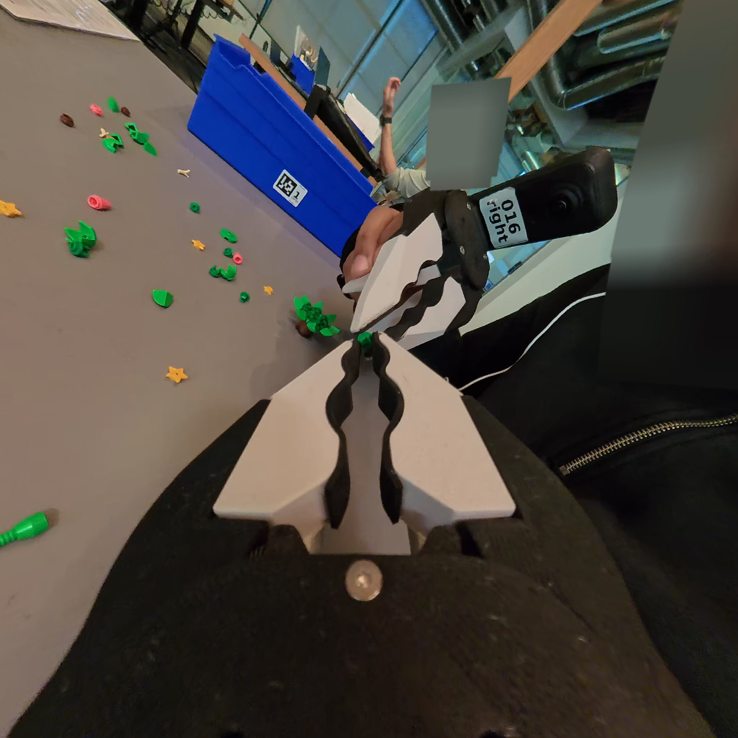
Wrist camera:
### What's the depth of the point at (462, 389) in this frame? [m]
0.389

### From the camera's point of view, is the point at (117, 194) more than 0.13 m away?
Yes

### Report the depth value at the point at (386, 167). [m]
1.716

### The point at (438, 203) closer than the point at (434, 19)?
Yes

